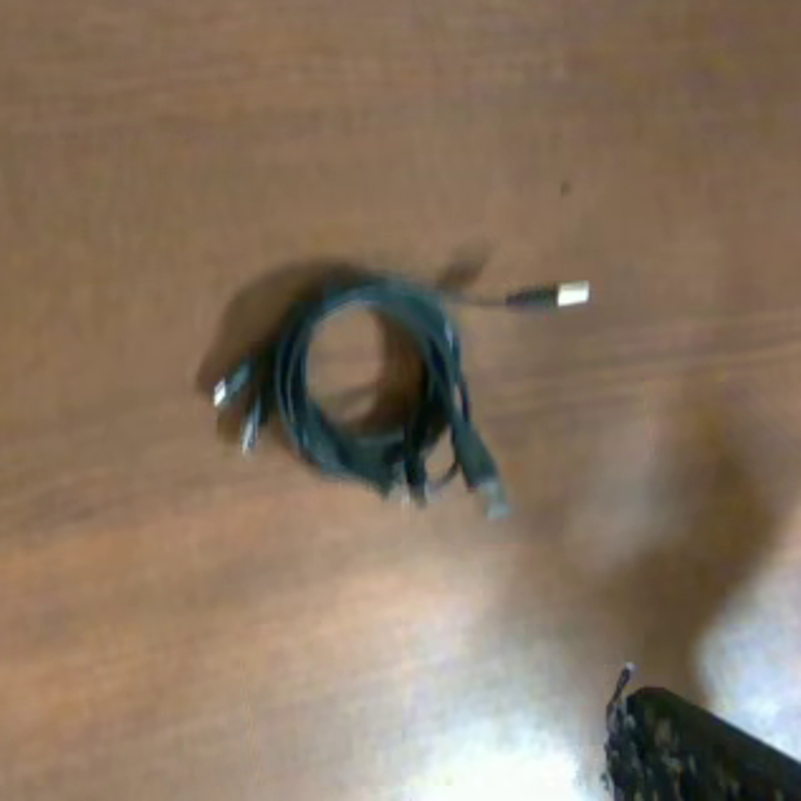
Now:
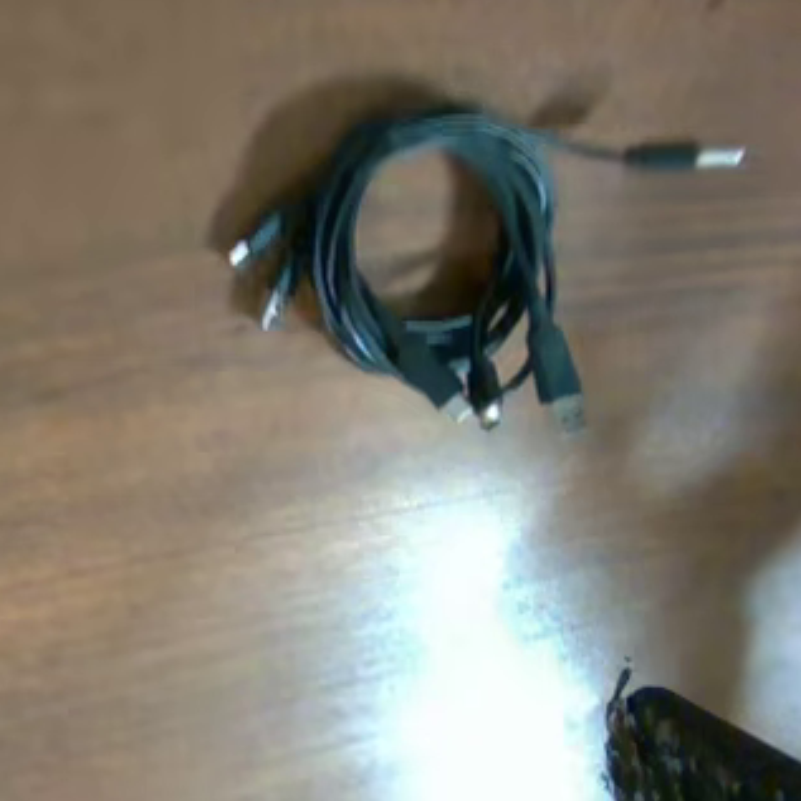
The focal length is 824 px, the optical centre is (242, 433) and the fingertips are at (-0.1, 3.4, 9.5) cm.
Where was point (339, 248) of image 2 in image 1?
[294, 381]
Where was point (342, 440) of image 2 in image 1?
[317, 539]
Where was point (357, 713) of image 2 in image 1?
[357, 785]
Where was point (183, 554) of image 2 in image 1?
[194, 641]
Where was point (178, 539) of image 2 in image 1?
[189, 628]
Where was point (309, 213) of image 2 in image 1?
[270, 358]
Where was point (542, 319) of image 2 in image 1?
[459, 423]
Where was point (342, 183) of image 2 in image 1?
[292, 333]
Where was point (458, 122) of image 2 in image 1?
[377, 289]
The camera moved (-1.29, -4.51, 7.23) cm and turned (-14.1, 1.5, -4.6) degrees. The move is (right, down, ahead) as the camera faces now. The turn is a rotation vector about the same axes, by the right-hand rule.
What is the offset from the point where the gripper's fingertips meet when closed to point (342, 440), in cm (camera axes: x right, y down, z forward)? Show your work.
In image 1: (317, 539)
Lens distortion: small
With the camera's turn undone = (317, 539) rotated by (14.1, -1.5, 4.6) degrees = (295, 340)
Disparity in y = 340 - 440 = -100 px
Pixels from centre = 340 - 433 = -93 px
Depth = (focal length * move down - pixels from centre * move ahead) / disparity = (824 * (-4.51) - (-93) * 7.23) / (-100) = (-3716.24 - (-672.39)) / (-100) = -3043.85 / (-100) = 30.4 cm
Right of the camera = (x - centre x) * depth / focal length = (342 - 242) * 30.4 / 824 = 3.7 cm
Down from the camera = (y - centre y) * depth / focal length = (440 - 433) * 30.4 / 824 = 0.3 cm
Offset = (right, down, depth) - fingertips = (3.7, 0.3, 30.4) - (-0.1, 3.4, 9.5) = (3.8, -3.1, 20.9) cm
Between the fingers? no
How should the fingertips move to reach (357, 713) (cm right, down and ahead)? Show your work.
In image 1: (357, 785)
Lens distortion: small
With the camera's turn undone = (357, 785) rotated by (14.1, -1.5, 4.6) degrees = (309, 570)
Disparity in y = 570 - 713 = -143 px
Pixels from centre = 570 - 433 = 137 px
Depth = (focal length * move down - pixels from centre * move ahead) / disparity = (824 * (-4.51) - 137 * 7.23) / (-143) = (-3716.24 - 990.51) / (-143) = -4706.75 / (-143) = 32.9 cm
Right of the camera = (x - centre x) * depth / focal length = (357 - 242) * 32.9 / 824 = 4.6 cm
Down from the camera = (y - centre y) * depth / focal length = (713 - 433) * 32.9 / 824 = 11.2 cm
Offset = (right, down, depth) - fingertips = (4.6, 11.2, 32.9) - (-0.1, 3.4, 9.5) = (4.7, 7.8, 23.4) cm
Between the fingers? no
